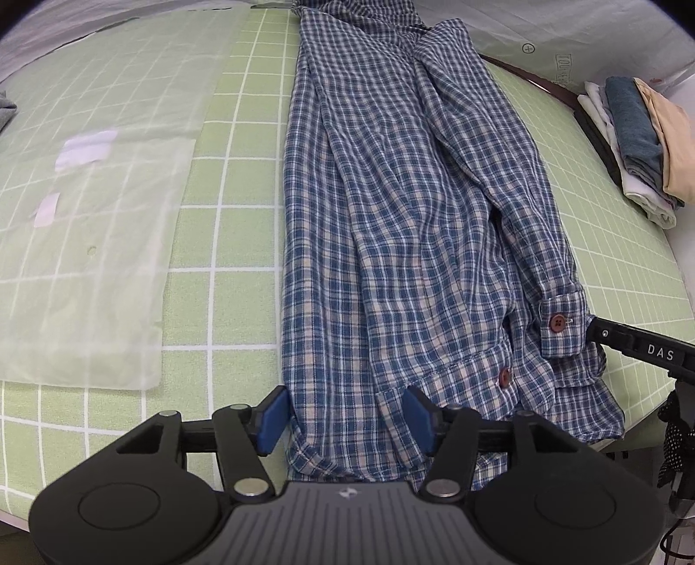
quick check: the surface at (524, 237) or the surface at (180, 255) closer to cam? Reply in plain English. The surface at (180, 255) is closest.
how far is the surface at (311, 486) from the surface at (180, 255) in real life
Roughly is fine. Reply in plain English. Roughly 17 cm.
Is the surface at (500, 77) farther from the camera than the surface at (190, 273)? Return a boolean. True
From this vantage point, how far off is the surface at (113, 98)? Roughly is fine. Reply in plain English. Somewhere near 20 cm.
From the viewpoint of this shot, is the surface at (311, 486) under 3 cm away? Return a boolean. False
Where along the depth axis is the surface at (451, 307), counting from the camera? Roughly is fine. Reply in plain English. Approximately 20 cm.
From the surface at (190, 273), how far is the surface at (500, 77)? Roughly is fine. Reply in plain English. Close to 62 cm.
